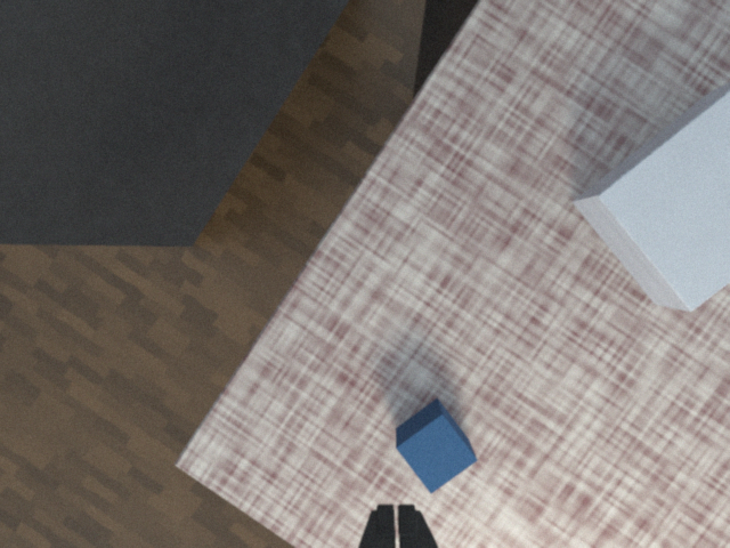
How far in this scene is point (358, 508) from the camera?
15.10 inches

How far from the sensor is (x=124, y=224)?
798mm

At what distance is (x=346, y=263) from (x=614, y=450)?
0.234 meters

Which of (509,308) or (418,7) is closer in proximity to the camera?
(509,308)

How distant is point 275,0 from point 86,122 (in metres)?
0.377

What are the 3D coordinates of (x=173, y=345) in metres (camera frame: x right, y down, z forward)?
(-0.418, 0.156, 1.136)

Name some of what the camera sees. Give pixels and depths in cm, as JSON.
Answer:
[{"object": "box", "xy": [672, 207], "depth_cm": 31.7}, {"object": "cube", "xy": [434, 445], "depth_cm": 34.0}]

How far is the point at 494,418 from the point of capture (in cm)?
37.5

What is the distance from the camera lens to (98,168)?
0.652 m

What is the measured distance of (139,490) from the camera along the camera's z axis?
45.52 inches

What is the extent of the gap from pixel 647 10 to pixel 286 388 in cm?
36.5

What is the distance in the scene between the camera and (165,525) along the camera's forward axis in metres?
1.157

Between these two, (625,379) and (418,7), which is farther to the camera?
(418,7)

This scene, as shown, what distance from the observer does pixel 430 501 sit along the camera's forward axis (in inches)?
14.98

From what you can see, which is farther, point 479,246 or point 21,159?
point 21,159

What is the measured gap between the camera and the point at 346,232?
0.374 meters

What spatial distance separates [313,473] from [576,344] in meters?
0.213

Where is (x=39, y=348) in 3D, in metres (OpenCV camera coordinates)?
(-0.722, 0.166, 1.153)
